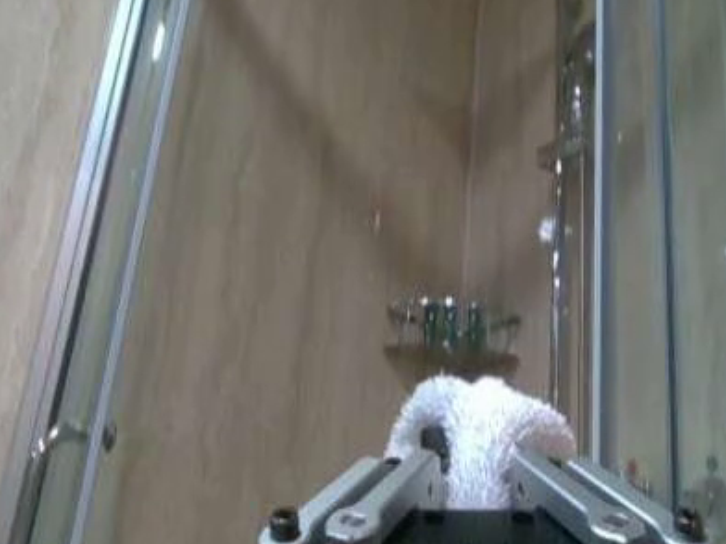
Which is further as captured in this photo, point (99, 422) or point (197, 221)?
point (197, 221)

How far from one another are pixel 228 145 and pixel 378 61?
0.405 meters

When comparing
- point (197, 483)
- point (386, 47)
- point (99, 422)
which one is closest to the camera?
point (99, 422)

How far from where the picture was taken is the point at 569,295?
115.1 cm

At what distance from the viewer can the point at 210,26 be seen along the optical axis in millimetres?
1241

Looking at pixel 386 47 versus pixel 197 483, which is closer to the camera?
pixel 197 483

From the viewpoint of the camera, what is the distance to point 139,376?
1082mm

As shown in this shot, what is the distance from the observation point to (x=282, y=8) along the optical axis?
4.352 feet

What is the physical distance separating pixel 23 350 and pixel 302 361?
0.467 metres

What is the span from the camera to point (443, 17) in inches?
60.46

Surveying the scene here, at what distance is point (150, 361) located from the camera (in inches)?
43.38

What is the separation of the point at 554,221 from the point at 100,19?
3.006 feet

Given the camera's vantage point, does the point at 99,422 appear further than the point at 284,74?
No

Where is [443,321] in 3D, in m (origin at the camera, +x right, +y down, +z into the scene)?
(0.179, 0.080, 1.325)

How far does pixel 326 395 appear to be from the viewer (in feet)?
4.092

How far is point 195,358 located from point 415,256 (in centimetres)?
51.8

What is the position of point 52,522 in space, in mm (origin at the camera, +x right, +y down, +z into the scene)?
(-295, 180, 622)

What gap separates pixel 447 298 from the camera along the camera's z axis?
4.670 ft

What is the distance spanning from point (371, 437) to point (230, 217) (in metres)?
0.440

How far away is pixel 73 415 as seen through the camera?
0.651m

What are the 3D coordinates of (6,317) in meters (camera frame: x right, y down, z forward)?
(-0.555, 0.052, 1.019)

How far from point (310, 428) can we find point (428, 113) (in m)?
0.638

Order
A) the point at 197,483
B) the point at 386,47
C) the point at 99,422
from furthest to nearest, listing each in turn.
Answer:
the point at 386,47
the point at 197,483
the point at 99,422
